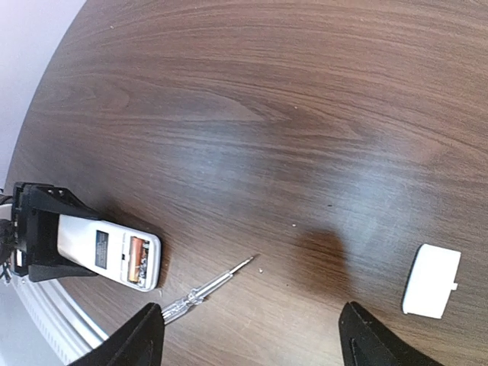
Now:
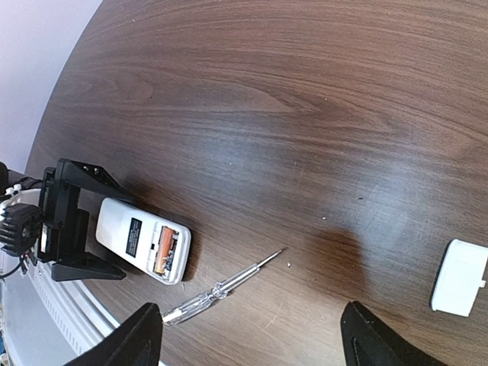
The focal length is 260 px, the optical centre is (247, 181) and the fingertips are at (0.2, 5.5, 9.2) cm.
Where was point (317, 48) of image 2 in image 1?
[289, 56]
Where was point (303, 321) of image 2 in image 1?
[277, 325]
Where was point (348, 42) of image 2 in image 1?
[320, 49]
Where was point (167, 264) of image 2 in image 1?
[141, 273]
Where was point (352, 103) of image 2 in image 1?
[322, 111]
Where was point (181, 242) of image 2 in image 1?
[152, 251]
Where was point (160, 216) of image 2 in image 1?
[129, 227]
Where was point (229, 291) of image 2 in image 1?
[204, 297]
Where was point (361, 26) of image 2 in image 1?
[332, 33]
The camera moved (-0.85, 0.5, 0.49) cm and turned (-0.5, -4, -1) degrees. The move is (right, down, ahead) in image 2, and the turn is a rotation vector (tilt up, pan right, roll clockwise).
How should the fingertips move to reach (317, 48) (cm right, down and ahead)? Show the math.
Match in image 1: (289, 56)
Lens distortion: too large to triangulate
Estimated depth ~ 20.6 cm
Right of the camera ~ 6.3 cm
Down from the camera ~ -11.9 cm
Offset = (right, down, depth) - fingertips = (6.3, -11.9, 20.6) - (0.2, 5.5, 9.2) = (6.1, -17.4, 11.4) cm
If I closed now, would that point be between the fingertips? no
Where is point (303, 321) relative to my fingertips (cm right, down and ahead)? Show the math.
Match in image 1: (277, 325)
Lens distortion: too large to triangulate
Estimated depth ~ 16.7 cm
Right of the camera ~ 4.1 cm
Down from the camera ~ 10.2 cm
Offset = (right, down, depth) - fingertips = (4.1, 10.2, 16.7) - (0.2, 5.5, 9.2) = (3.9, 4.7, 7.5) cm
If I closed now, would that point be between the fingertips? no
